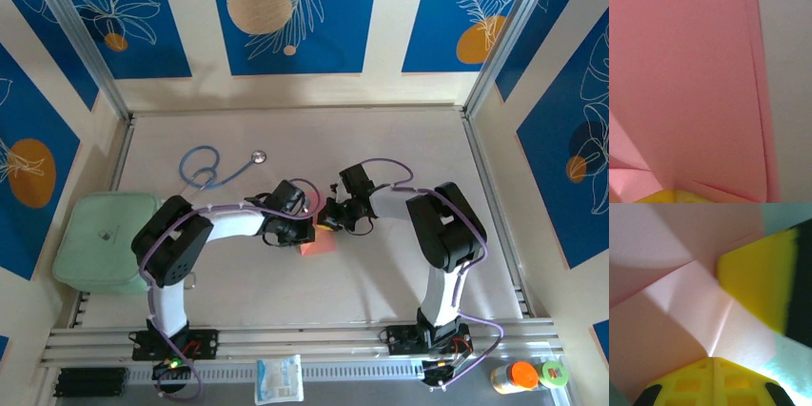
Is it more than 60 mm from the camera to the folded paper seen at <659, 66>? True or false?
true
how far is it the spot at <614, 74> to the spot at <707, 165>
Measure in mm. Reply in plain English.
Just about 44 mm.
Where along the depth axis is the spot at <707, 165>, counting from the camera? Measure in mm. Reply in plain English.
The depth is 79 mm.
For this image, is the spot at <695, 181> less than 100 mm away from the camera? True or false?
true
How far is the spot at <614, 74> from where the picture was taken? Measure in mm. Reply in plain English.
90 mm or so.
